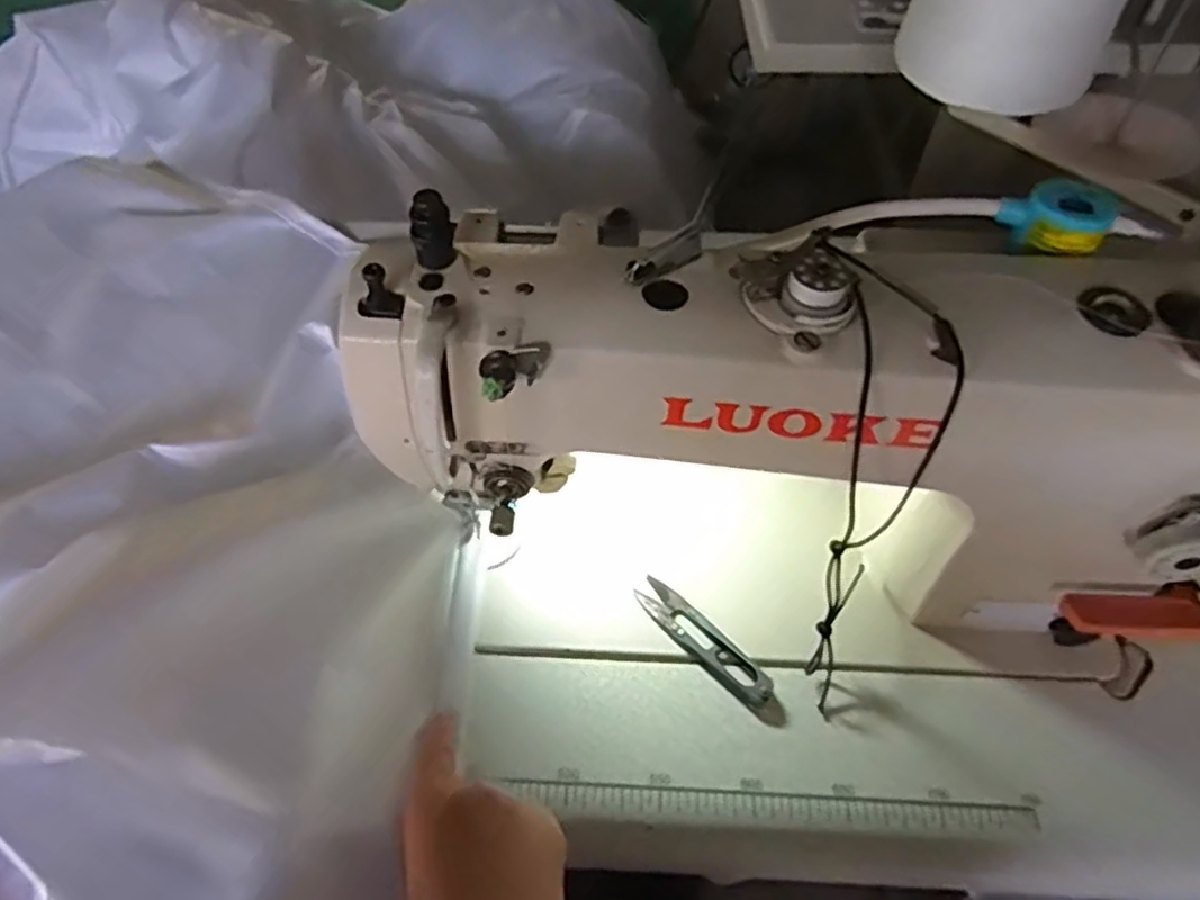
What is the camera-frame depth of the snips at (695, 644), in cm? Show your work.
Opposite edges: (641, 588), (770, 704)
Actual size across the line of sight ≈ 10.6 cm
Apparent size = √((770 - 641)² + (704 - 588)²) = 173 px
Focal length ≈ 800 px
Depth = focal length × actual size / apparent size = 800 × 10.6 / 173 = 49.0 cm
